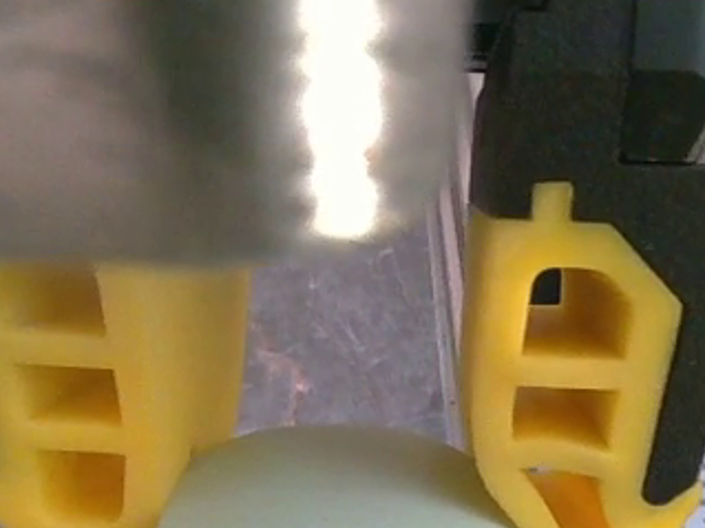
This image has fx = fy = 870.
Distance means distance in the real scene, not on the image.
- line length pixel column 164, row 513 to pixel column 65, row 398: 17 mm
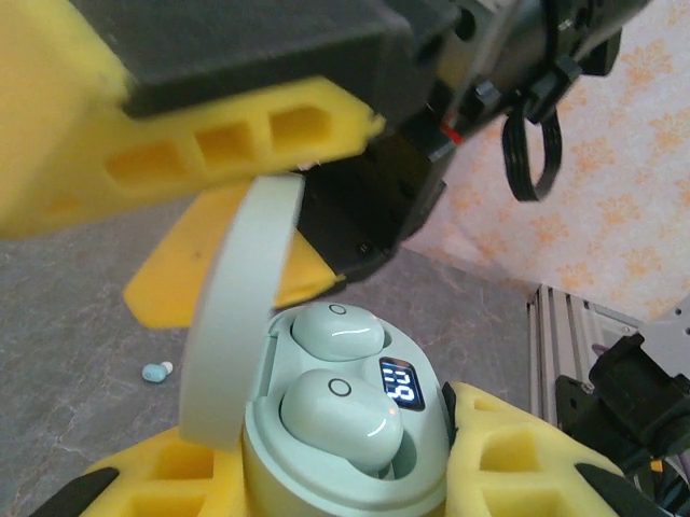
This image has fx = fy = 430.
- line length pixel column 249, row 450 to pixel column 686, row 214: 728 mm
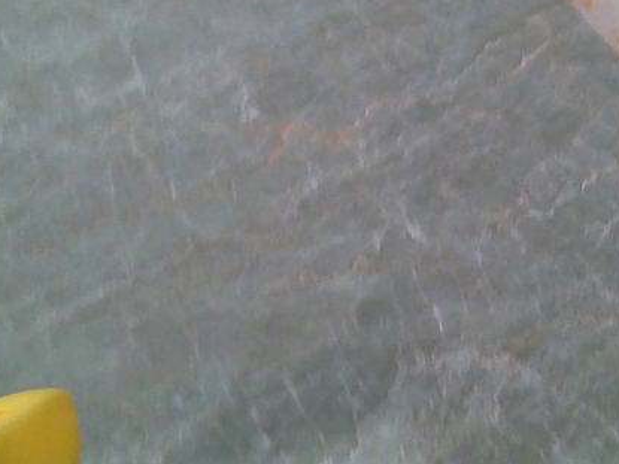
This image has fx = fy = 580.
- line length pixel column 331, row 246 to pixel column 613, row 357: 119 mm
